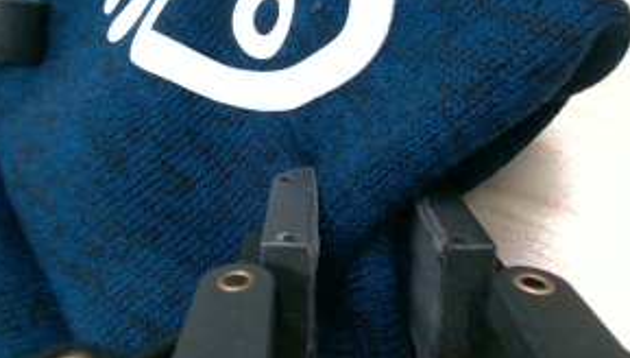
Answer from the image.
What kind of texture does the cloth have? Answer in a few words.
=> Ribbed knit with dark flecks
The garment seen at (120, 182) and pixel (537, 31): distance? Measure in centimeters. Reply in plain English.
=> As the crow flies, the garment seen at (120, 182) to pixel (537, 31) is 7.8 cm.
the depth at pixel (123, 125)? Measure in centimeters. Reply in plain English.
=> The distance between the lens and pixel (123, 125) is 9.5 cm.
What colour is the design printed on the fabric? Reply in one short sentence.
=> The printed design is white.
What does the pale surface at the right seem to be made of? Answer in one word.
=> Wood
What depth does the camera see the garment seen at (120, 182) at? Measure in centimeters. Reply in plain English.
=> The camera sees the garment seen at (120, 182) at a depth of 9.1 cm.
